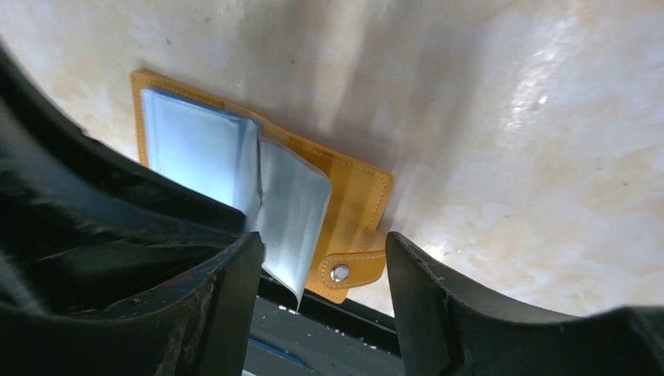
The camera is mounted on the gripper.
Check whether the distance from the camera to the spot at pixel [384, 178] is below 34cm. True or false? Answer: true
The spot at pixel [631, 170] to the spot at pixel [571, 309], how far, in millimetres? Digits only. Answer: 87
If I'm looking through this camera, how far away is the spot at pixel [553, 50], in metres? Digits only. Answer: 0.127
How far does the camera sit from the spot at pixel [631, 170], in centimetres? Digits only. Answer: 14.1
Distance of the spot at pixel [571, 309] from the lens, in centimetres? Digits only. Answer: 18.5
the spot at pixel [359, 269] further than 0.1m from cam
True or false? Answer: true
